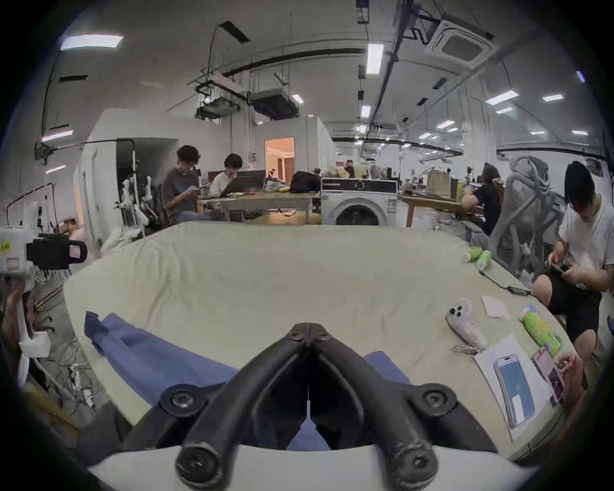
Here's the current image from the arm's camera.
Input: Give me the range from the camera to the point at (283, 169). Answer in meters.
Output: 6.202 meters
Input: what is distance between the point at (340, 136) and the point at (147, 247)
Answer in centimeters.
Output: 834.8 centimeters
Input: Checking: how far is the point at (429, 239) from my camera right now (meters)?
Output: 0.801 meters
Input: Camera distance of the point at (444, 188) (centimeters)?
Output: 110.2 centimeters
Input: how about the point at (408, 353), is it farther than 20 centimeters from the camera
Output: Yes
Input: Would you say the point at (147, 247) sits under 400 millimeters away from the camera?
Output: No
